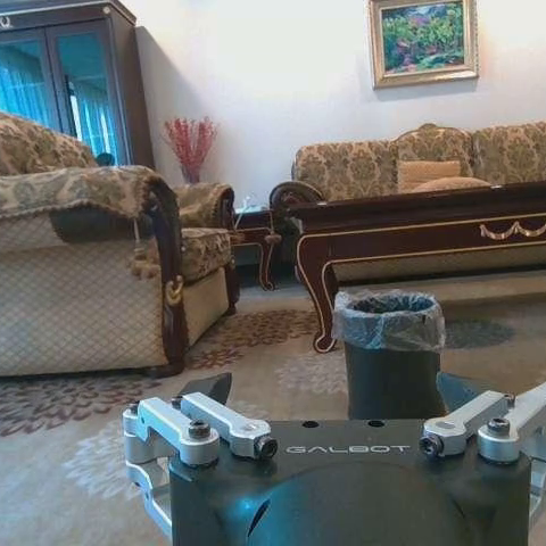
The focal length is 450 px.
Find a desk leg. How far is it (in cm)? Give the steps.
Pixel: (312, 256)
Edges: (308, 238), (332, 347)
Size in the image = √((332 − 308)² + (347 − 238)²) = 112 px
Real size ≈ 38.4 cm
Distance = focal length × real size / size in the image = 450 × 38.4 / 112 = 154.3 cm
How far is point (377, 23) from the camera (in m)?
3.362
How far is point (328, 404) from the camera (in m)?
1.142
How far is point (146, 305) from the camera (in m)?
1.391
